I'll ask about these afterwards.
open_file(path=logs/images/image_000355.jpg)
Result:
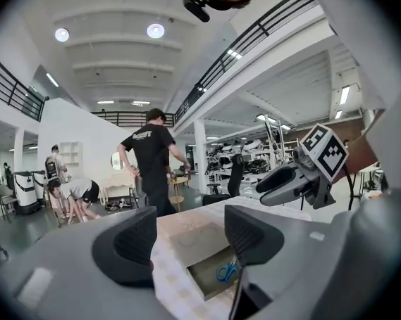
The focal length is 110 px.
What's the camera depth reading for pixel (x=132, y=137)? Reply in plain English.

The z-distance from the camera to pixel (x=132, y=137) is 1.00 meters.

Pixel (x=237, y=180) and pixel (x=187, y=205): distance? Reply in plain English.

The straight-line distance between pixel (x=237, y=180) and pixel (x=187, y=205) is 1.56 meters.

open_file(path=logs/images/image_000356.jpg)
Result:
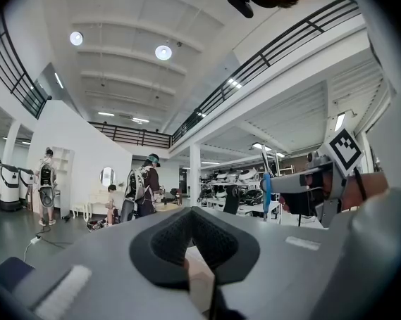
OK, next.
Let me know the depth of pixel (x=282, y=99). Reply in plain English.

The camera is separated from pixel (x=282, y=99) by 1.35 meters.

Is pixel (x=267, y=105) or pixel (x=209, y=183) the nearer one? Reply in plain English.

Measured from the camera, the closer of pixel (x=267, y=105) and pixel (x=209, y=183) is pixel (x=267, y=105).

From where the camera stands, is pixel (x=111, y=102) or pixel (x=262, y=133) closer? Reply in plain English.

Comparing pixel (x=111, y=102) with pixel (x=262, y=133), the nearer to the camera is pixel (x=262, y=133).

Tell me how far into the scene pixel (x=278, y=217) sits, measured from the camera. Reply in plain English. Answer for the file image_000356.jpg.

Along the camera's viewing axis, pixel (x=278, y=217) is 1.70 meters out.

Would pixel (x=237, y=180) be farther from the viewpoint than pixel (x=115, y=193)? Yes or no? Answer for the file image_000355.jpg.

No

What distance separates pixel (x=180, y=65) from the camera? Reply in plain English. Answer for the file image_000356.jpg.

Seen from the camera, pixel (x=180, y=65) lies at a depth of 4.08 meters.

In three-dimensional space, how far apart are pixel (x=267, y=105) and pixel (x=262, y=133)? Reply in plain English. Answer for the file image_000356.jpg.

The Euclidean distance from pixel (x=267, y=105) to pixel (x=262, y=133) measures 1.71 meters.

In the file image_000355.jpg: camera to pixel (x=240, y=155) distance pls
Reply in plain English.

Judging by eye, pixel (x=240, y=155) is 1.54 meters from the camera.

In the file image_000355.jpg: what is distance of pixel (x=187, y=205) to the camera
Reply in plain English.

Pixel (x=187, y=205) sits 2.54 meters from the camera.

